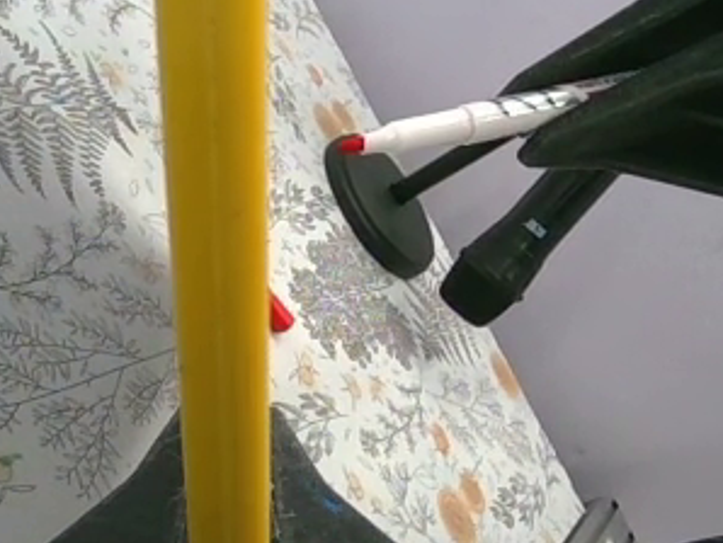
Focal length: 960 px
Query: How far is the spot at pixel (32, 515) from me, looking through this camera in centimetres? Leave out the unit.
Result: 29.8
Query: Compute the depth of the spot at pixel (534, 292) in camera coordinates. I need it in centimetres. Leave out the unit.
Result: 82.8
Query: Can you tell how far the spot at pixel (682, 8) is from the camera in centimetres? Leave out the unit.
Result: 25.5
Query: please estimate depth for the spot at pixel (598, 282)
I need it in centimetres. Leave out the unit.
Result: 80.9
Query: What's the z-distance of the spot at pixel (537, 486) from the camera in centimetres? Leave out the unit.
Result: 70.7
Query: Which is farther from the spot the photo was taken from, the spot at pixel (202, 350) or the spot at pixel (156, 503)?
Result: spot at pixel (156, 503)
